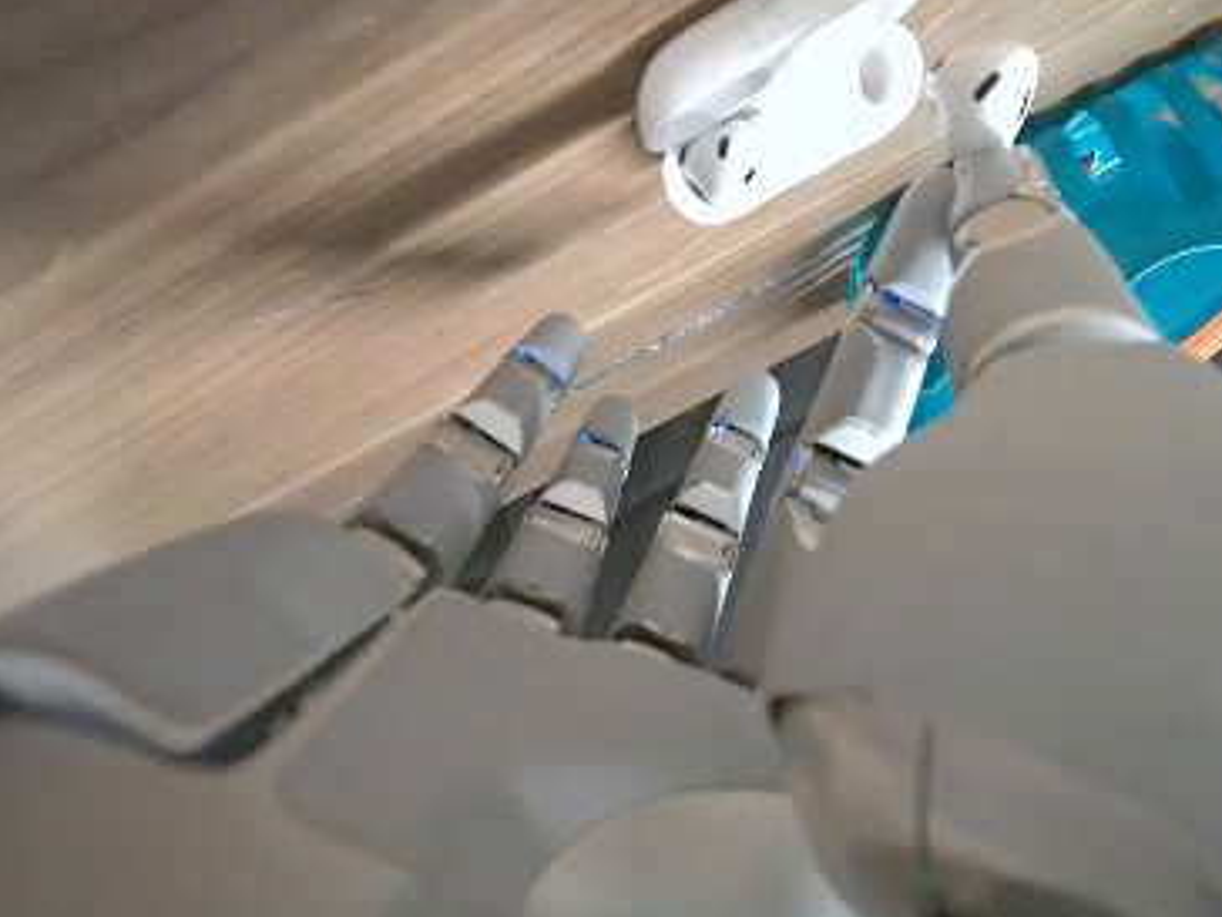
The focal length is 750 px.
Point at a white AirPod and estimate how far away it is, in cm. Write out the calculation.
Location: (787, 82)
Edge pixels: (656, 152), (902, 15)
Apparent span = √((902 − 656)² + (152 − 15)²) = 282 px
Actual span ≈ 5.4 cm
Depth = focal length × actual span ÷ apparent span = 750 × 5.4 ÷ 282 = 14.4 cm
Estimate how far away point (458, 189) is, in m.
0.17
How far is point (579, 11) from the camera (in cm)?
13.1
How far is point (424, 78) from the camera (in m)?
0.13
